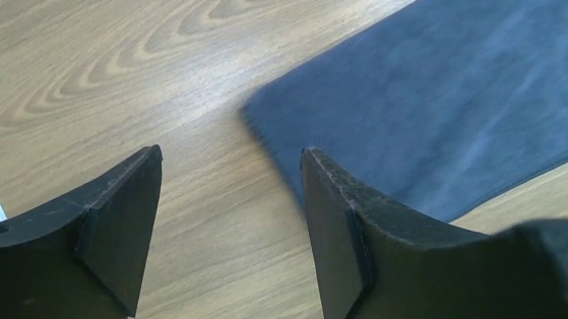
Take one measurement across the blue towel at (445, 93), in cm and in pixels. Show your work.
Real size ≈ 13.9 cm
Endpoints: (400, 10), (499, 193)
Apparent size = √((499 − 400)² + (193 − 10)²) = 208 px
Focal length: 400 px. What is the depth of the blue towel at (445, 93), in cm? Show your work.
Depth = focal length × real size / apparent size = 400 × 13.9 / 208 = 26.7 cm
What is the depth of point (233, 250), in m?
0.276
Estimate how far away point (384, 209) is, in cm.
8.6
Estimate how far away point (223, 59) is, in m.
0.271
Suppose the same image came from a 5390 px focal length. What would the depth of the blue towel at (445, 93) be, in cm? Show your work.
Depth = focal length × real size / apparent size = 5390 × 13.9 / 208 = 360.2 cm
